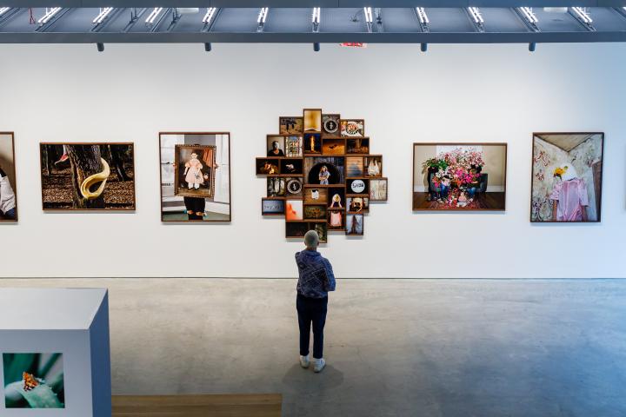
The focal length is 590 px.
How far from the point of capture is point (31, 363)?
3.85 metres

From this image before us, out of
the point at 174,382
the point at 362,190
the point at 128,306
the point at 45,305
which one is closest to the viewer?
the point at 45,305

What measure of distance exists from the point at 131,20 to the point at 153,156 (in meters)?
4.21

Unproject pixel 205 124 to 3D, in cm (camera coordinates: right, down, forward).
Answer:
(-210, -164, 1162)

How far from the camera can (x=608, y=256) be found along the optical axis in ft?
38.8

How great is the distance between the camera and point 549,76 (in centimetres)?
1152

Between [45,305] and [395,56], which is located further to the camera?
[395,56]

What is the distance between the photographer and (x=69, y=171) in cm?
1170

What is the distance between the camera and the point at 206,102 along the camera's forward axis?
11.6 metres

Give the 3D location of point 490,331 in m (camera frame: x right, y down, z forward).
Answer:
(2.60, 1.80, 8.70)

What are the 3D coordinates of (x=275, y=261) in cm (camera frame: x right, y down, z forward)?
(-75, 107, 1186)

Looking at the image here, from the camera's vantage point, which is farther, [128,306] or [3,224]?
[3,224]

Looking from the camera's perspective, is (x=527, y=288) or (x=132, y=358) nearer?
(x=132, y=358)

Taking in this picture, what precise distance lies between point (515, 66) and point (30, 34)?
851cm

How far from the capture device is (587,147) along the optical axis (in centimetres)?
1155

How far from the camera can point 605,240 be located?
38.6 feet

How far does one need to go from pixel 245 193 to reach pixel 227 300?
2.35 m

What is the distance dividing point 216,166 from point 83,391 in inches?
318

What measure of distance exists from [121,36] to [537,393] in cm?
650

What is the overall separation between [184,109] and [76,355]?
8343 millimetres

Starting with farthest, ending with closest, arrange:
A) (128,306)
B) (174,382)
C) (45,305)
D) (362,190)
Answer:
1. (362,190)
2. (128,306)
3. (174,382)
4. (45,305)

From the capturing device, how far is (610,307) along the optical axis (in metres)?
9.88

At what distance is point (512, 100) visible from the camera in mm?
11562
